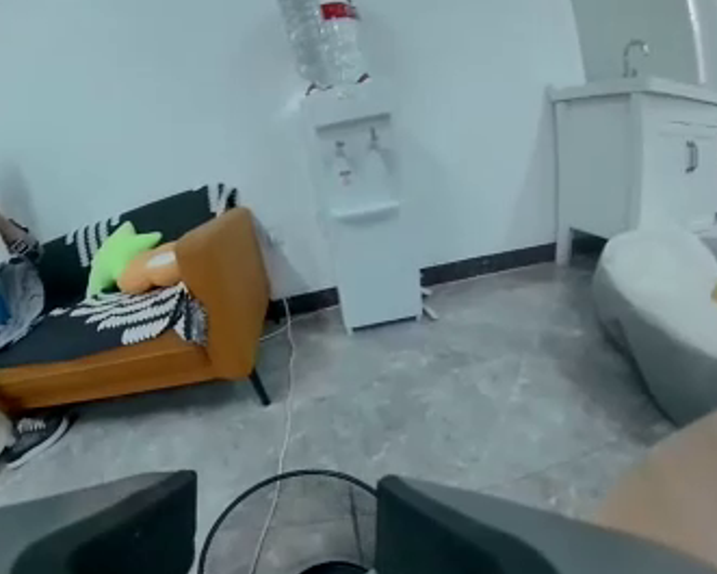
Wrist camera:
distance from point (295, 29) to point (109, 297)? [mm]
1102 millimeters
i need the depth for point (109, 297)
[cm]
88.1 centimeters
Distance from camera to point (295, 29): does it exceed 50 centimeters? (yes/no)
yes
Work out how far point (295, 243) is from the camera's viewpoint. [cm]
134.9 centimeters
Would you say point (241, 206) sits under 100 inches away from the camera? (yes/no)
yes
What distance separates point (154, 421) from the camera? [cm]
85.3 centimeters
